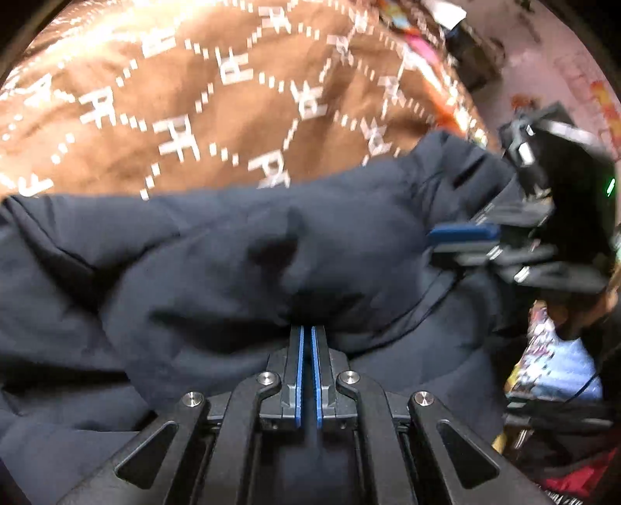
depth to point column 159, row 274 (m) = 0.09
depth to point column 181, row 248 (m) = 0.10
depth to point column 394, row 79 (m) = 0.17
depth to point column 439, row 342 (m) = 0.11
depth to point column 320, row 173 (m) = 0.16
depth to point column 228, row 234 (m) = 0.10
